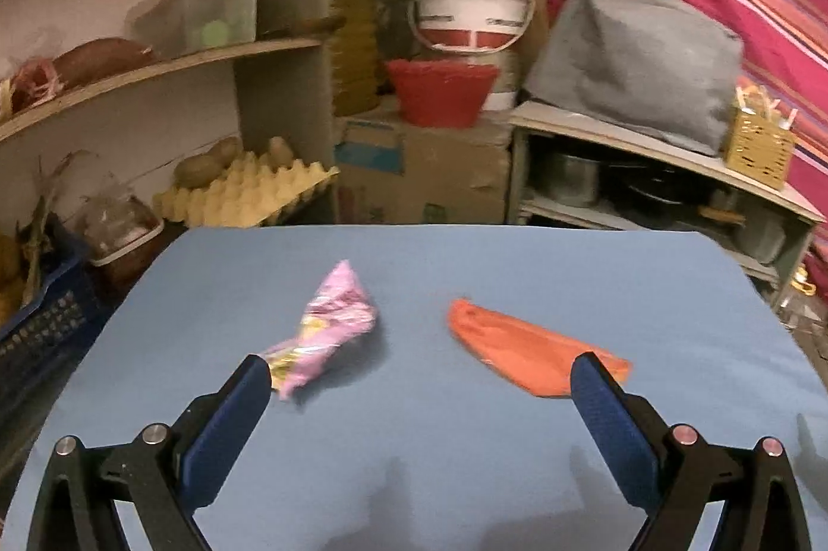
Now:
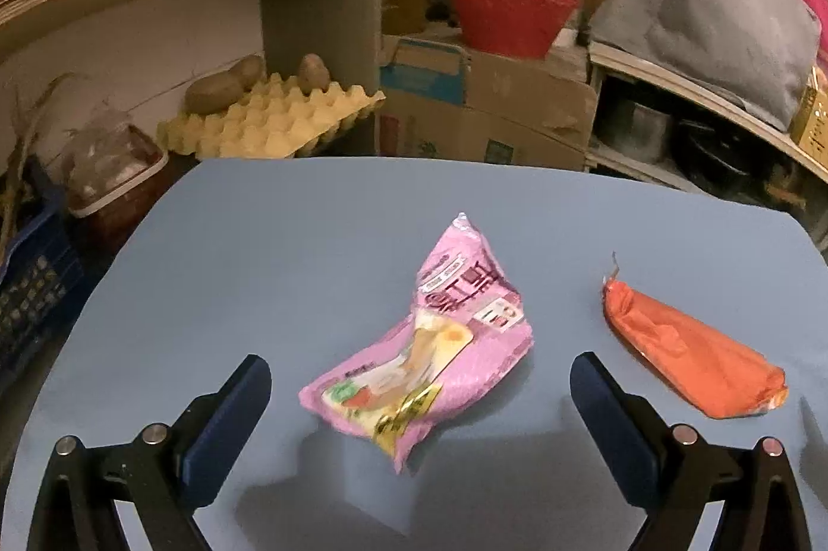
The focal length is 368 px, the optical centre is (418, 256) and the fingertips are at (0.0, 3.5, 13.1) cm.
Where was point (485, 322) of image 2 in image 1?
[341, 320]
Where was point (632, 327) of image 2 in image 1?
[464, 330]
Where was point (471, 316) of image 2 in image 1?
[334, 317]
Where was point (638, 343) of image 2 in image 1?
[469, 342]
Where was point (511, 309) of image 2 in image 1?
[364, 315]
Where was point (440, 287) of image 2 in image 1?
[322, 303]
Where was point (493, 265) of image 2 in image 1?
[363, 291]
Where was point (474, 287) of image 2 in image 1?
[344, 303]
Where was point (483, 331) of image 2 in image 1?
[336, 324]
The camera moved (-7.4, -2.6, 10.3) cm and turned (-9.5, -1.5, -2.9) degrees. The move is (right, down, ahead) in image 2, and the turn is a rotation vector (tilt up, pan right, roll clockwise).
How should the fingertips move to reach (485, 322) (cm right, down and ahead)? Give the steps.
Same point in image 1: (341, 320)
Lens distortion: small
Without the rotation = (341, 320) rotated by (9.5, 1.5, 2.9) degrees = (350, 255)
Parallax in x = 350 - 485 = -135 px
Pixels from centre = 350 - 418 = -68 px
Depth = (focal length × move right - pixels from centre × move ahead) / parallax = (368 × (-7.4) - (-68) × 10.3) / (-135) = (-2723.2 - (-700.4)) / (-135) = -2022.8 / (-135) = 15.0 cm
Right of the camera = (x - centre x) × depth / focal length = (485 - 418) × 15.0 / 368 = 2.7 cm
Down from the camera = (y - centre y) × depth / focal length = (322 - 256) × 15.0 / 368 = 2.7 cm
From the fingertips = (right, down, depth) - fingertips = (2.7, 2.7, 15.0) - (0.0, 3.5, 13.1) = (2.7, -0.8, 1.9) cm
Between the fingers? no
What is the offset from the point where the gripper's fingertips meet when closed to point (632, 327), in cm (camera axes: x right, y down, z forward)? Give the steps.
Same point in image 1: (464, 330)
Lens distortion: too large to triangulate
Estimated depth ≈ 16.7 cm
Right of the camera ≈ 11.2 cm
Down from the camera ≈ 3.8 cm
From the fingertips = (right, down, depth) - fingertips = (11.2, 3.8, 16.7) - (0.0, 3.5, 13.1) = (11.2, 0.3, 3.6) cm
Between the fingers? no
